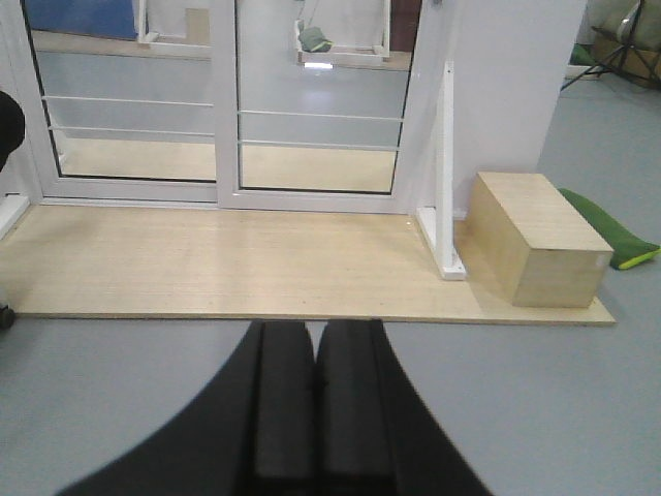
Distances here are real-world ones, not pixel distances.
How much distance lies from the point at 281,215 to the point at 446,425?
96.8cm

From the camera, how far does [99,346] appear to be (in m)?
1.309

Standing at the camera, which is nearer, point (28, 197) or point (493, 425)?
point (493, 425)

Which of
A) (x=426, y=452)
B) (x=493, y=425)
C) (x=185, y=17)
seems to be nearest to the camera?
(x=426, y=452)

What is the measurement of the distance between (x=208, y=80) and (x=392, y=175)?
28.76 inches

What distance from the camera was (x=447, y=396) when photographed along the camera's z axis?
124.9 cm

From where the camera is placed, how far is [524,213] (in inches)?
62.85

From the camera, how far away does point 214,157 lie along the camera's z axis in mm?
1865

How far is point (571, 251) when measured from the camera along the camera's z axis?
144.5cm

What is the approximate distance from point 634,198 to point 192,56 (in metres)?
1.971

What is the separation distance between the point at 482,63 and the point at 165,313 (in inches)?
49.89

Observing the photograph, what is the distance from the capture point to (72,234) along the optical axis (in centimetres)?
171.6

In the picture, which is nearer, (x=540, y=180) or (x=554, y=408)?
(x=554, y=408)

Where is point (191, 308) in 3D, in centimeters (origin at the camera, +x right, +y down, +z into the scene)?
(-35.5, 23.3, 143.3)

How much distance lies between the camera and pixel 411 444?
3.35 inches

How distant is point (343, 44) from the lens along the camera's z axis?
1665mm

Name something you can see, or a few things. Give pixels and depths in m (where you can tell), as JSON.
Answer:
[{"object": "wooden floor board", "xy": [208, 259], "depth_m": 1.633}, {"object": "transparent door", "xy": [321, 115]}, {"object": "white post", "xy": [446, 176], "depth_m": 1.648}]

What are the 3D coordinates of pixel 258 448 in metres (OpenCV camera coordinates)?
(-0.010, 0.037, 0.086)
